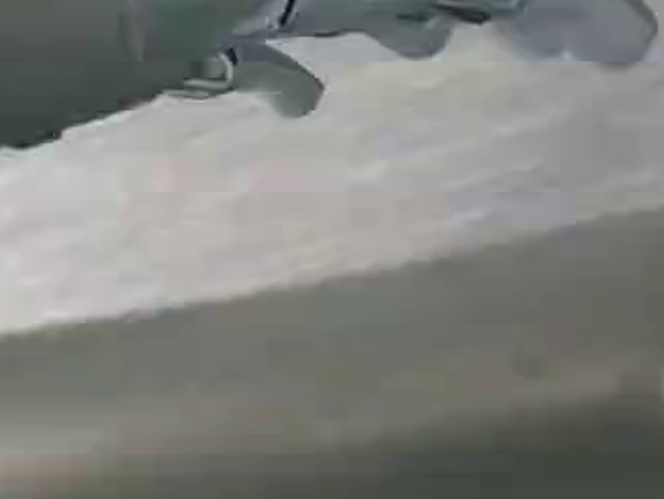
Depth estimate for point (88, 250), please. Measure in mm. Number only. 655
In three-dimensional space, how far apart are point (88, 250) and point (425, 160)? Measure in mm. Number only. 266
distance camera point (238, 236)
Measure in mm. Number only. 597
